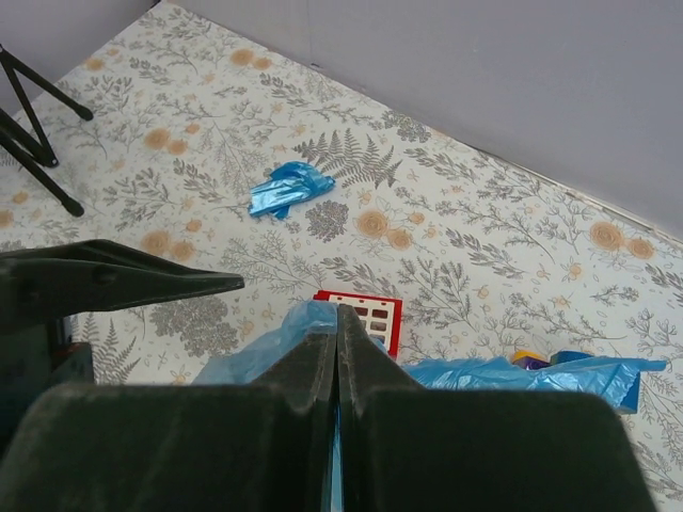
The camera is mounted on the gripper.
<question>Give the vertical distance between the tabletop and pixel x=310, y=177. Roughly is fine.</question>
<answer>~1 inch</answer>
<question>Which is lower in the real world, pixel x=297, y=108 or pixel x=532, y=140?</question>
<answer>pixel x=297, y=108</answer>
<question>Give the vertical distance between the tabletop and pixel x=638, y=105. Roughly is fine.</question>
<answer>~5 inches</answer>
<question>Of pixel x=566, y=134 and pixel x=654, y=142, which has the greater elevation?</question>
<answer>pixel x=654, y=142</answer>
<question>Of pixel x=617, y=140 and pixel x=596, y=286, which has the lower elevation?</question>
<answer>pixel x=596, y=286</answer>
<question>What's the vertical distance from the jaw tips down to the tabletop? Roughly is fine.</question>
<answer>~13 inches</answer>
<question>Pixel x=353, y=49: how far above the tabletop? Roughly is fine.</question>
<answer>~2 inches</answer>
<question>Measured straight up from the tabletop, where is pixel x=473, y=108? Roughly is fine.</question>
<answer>~2 inches</answer>
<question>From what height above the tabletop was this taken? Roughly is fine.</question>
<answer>~19 inches</answer>
